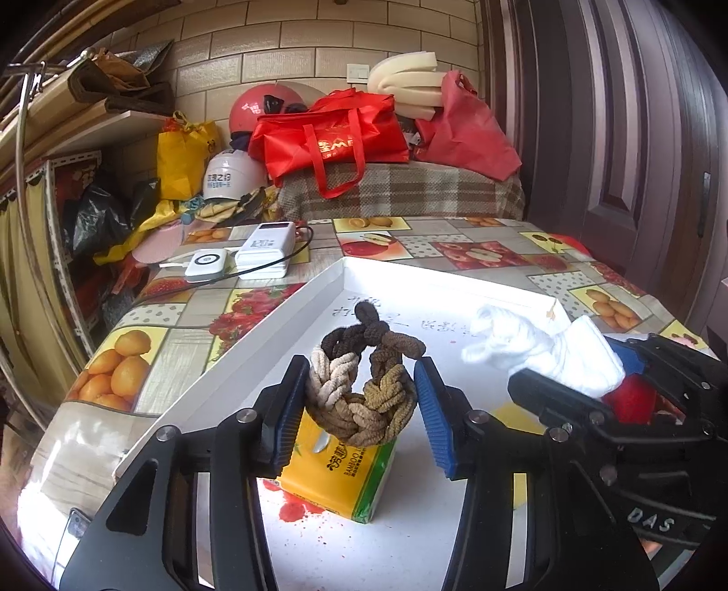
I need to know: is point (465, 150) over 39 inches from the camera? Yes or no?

No.

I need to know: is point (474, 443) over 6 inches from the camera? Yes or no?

No.

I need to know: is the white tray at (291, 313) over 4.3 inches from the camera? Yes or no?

Yes.

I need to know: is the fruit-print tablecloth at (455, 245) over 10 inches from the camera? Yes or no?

Yes.

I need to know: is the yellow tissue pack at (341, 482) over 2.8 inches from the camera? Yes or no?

Yes.

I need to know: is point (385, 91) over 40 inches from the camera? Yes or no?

No.

